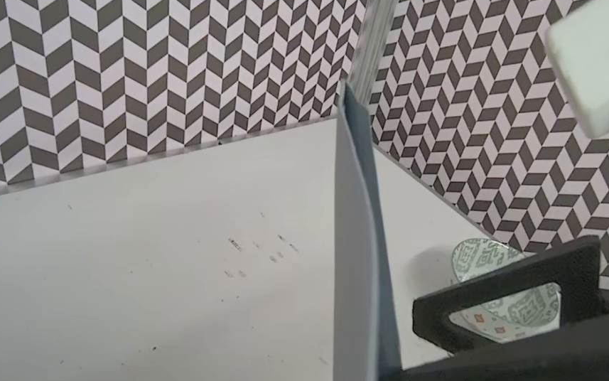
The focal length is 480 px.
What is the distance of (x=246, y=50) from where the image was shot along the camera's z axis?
2.088 feet

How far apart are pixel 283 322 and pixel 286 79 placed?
1.233ft

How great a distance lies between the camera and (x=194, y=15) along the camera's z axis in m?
0.561

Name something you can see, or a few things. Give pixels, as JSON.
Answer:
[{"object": "envelope", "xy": [359, 296]}]

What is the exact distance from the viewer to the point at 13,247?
0.448 m

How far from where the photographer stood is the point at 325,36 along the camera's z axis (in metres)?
0.720

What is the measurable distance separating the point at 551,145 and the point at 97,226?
547 mm

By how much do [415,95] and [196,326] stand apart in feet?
1.592

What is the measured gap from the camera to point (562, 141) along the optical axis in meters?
0.591

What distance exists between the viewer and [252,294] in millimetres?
463

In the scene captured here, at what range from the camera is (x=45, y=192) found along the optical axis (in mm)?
509

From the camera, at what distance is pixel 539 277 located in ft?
0.593

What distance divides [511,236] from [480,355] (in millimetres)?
615

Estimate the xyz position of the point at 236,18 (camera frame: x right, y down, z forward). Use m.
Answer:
(-0.078, -0.193, 0.599)

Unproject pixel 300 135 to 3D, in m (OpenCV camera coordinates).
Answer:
(-0.001, -0.074, 0.722)

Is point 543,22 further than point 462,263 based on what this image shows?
Yes

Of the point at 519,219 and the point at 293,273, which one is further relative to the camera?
the point at 519,219

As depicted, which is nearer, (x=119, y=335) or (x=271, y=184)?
(x=119, y=335)
